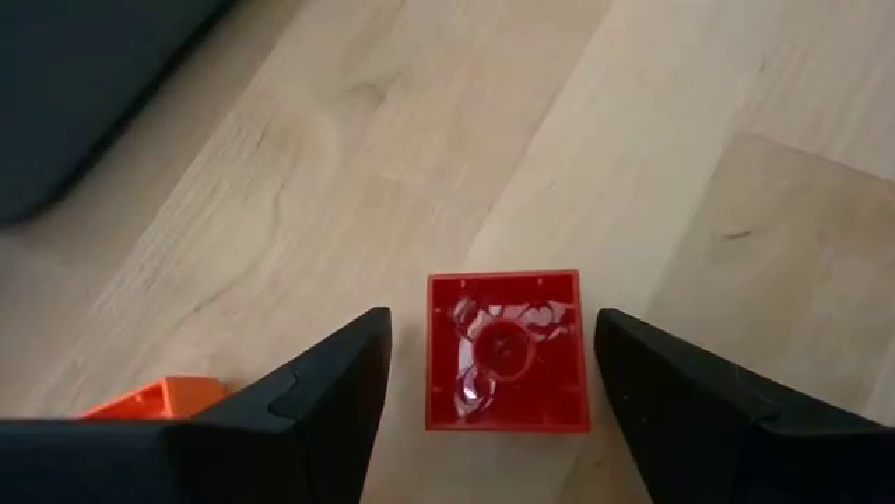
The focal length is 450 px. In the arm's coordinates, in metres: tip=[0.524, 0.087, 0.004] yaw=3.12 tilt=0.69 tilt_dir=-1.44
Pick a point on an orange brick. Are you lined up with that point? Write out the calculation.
Orange brick: at (154, 401)
Where the gripper would land if lowered straight down: (493, 335)
Error right in the image ≈ -0.076 m
Error up in the image ≈ -0.016 m
Image right, in the arm's axes = (cos(yaw), sin(yaw)) = (cos(3.12), sin(3.12)) = (-1.000, 0.022)
Image up, in the arm's axes = (-sin(yaw), cos(yaw)) = (-0.022, -1.000)
Move = error right × image right + error up × image up = -0.076 × (-1.000, 0.022) + (-0.016) × (-0.022, -1.000) = (0.076, 0.014) m
Target = tip + move = (0.524, 0.087) + (0.076, 0.014) = (0.600, 0.101) m
Length of the move = √(0.076² + 0.014²) = 0.077 m
Lined up (within 0.02 m)? 0.077 ≥ 0.02, so no
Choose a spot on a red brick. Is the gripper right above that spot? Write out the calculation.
Red brick: at (505, 349)
Where the gripper would land if lowered straight down: (493, 335)
Error right in the image ≈ 0.003 m
Error up in the image ≈ -0.006 m
Image right, in the arm's axes = (cos(yaw), sin(yaw)) = (cos(3.12), sin(3.12)) = (-1.000, 0.022)
Image up, in the arm's axes = (-sin(yaw), cos(yaw)) = (-0.022, -1.000)
Move = error right × image right + error up × image up = 0.003 × (-1.000, 0.022) + (-0.006) × (-0.022, -1.000) = (-0.003, 0.006) m
Target = tip + move = (0.524, 0.087) + (-0.003, 0.006) = (0.521, 0.093) m
Length of the move = √((-0.003)² + 0.006²) = 0.007 m
Lined up (within 0.02 m)? 0.007 < 0.02, so yes
